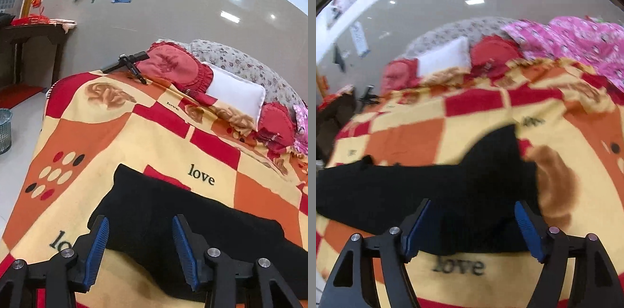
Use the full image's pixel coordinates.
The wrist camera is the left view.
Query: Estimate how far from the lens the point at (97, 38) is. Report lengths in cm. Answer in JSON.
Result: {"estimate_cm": 124}
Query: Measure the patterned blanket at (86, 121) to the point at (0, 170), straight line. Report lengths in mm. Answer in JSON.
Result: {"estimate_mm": 741}
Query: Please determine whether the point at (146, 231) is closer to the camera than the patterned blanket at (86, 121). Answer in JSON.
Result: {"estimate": true}
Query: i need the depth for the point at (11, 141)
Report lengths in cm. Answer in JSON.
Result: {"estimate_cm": 89}
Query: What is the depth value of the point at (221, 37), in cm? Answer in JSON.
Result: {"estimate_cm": 96}
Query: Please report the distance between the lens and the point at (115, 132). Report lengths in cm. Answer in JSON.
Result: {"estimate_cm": 33}
